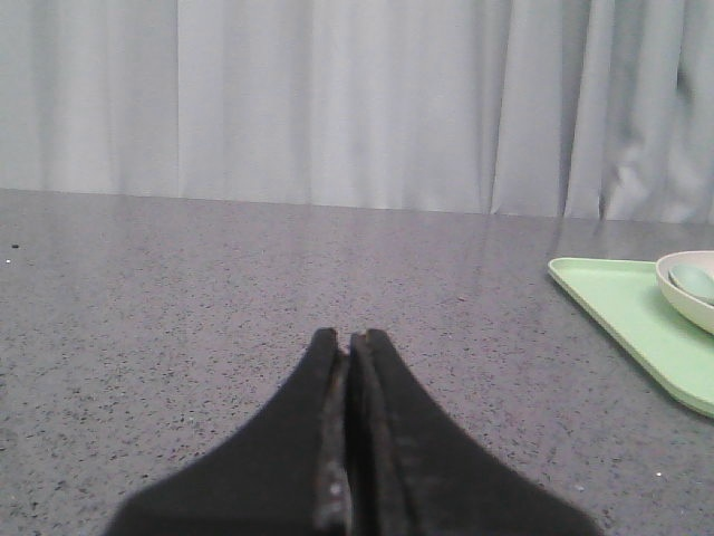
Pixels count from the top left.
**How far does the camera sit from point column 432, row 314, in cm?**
42.7

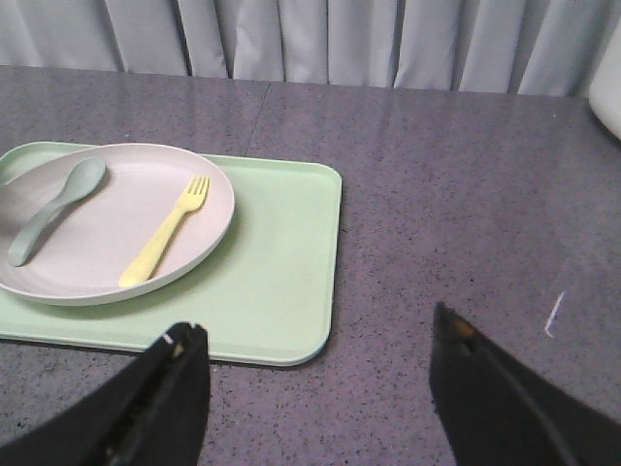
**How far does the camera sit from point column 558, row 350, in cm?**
36.6

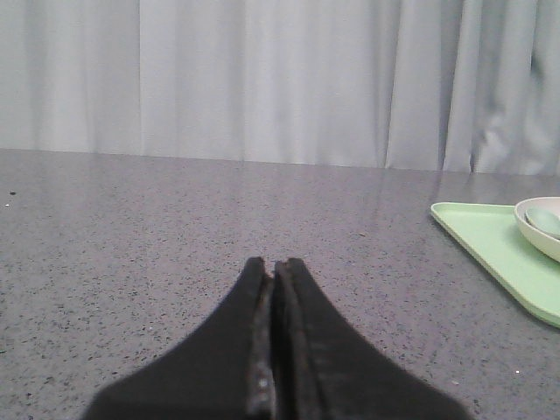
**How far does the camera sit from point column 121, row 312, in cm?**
30.0

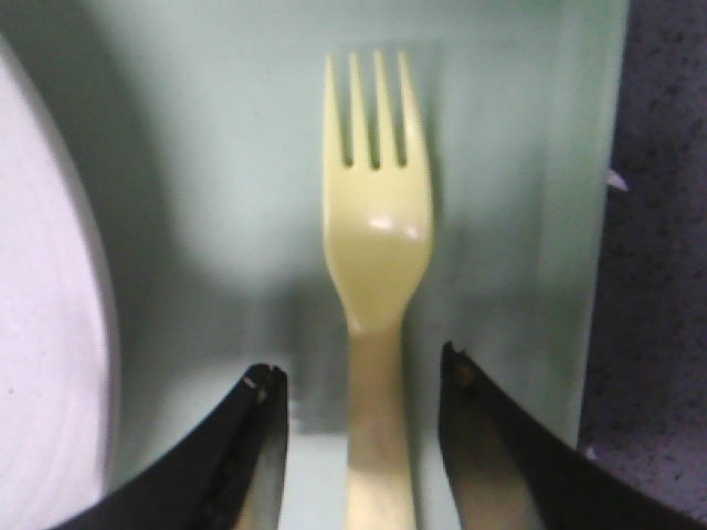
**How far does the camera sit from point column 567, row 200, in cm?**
12.3

